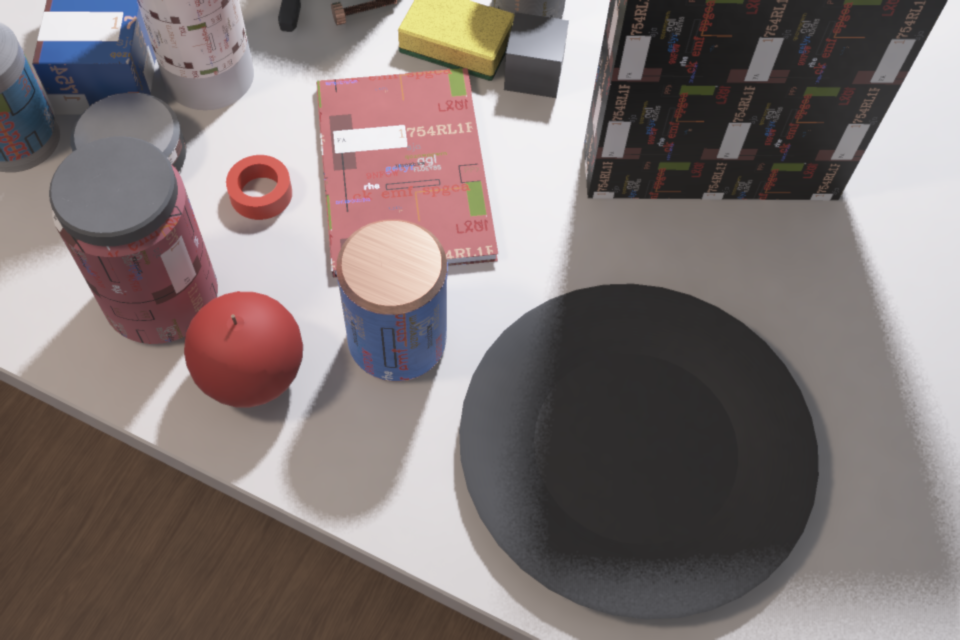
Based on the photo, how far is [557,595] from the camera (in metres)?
0.74

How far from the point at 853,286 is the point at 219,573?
106.8cm

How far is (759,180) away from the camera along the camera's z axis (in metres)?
0.88

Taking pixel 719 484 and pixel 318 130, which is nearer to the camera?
pixel 719 484

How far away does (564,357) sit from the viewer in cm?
81.6

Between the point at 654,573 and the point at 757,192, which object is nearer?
the point at 654,573

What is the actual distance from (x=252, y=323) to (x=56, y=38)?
1.045ft

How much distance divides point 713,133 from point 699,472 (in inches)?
9.89

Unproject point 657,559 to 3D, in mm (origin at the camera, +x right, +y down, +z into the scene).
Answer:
(120, 162, 745)

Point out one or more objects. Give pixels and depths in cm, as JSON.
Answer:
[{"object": "plate", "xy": [639, 451], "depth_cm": 78.6}]

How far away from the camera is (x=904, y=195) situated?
0.91m

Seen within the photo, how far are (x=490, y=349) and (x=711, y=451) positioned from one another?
0.573 ft

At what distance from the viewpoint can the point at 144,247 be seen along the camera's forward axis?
0.71 meters

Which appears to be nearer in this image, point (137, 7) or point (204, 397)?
point (204, 397)

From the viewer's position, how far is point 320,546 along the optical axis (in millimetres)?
1620

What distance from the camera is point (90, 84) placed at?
0.89 m

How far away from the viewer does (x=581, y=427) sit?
0.79m

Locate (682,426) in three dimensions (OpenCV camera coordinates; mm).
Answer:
(146, 77, 796)
